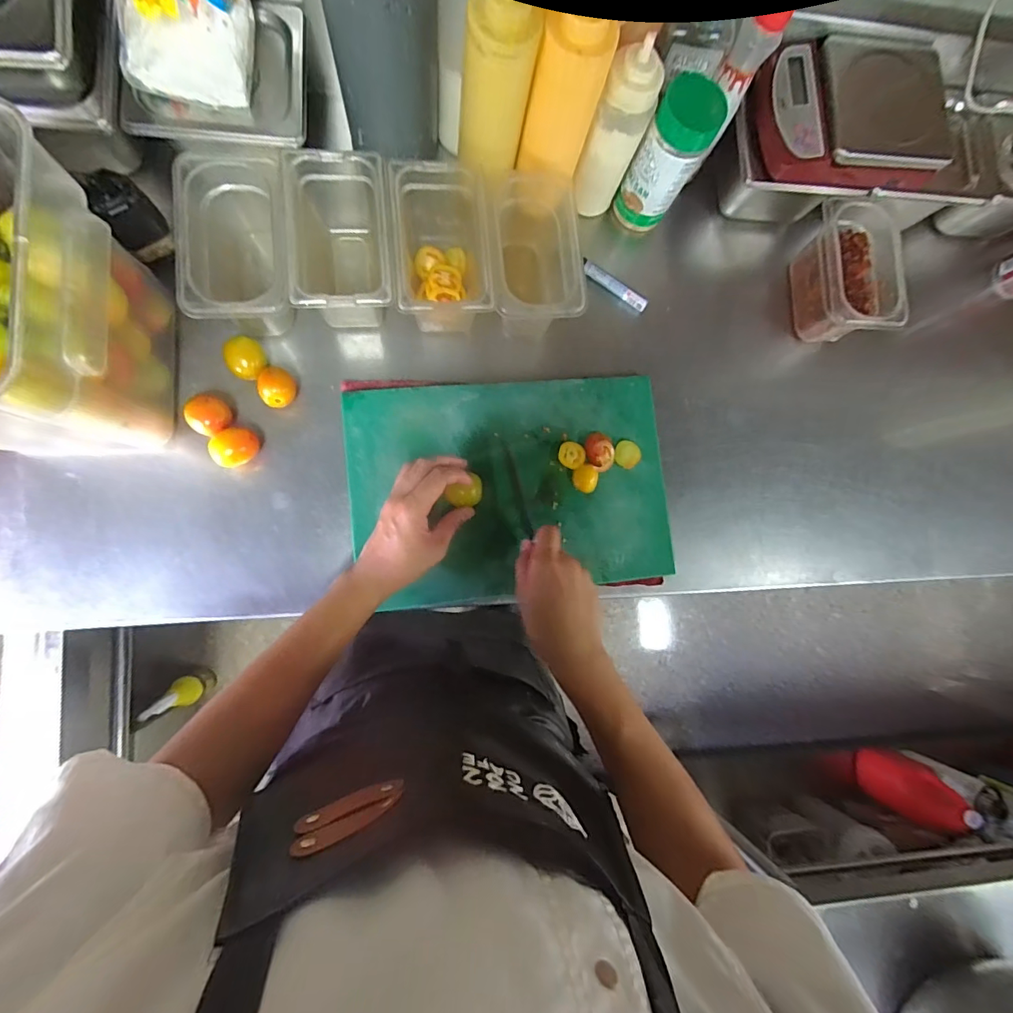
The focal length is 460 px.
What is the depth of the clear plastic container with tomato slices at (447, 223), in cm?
54.3
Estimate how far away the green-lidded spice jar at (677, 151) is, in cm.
56.6
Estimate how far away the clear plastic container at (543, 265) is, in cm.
57.8
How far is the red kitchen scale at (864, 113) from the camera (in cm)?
56.9
